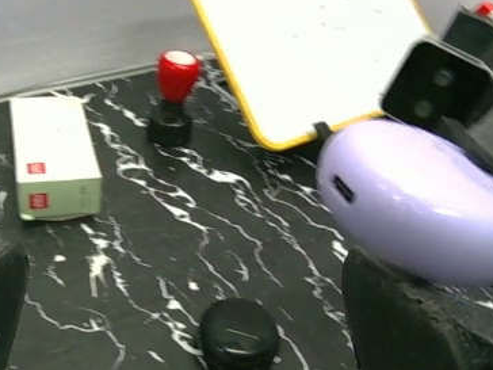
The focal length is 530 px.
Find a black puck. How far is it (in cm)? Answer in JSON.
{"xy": [241, 339], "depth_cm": 30.2}
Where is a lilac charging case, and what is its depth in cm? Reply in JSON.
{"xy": [404, 193], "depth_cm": 10.6}
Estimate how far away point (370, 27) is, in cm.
55.0
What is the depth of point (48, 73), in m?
0.532
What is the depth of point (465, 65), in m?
0.249
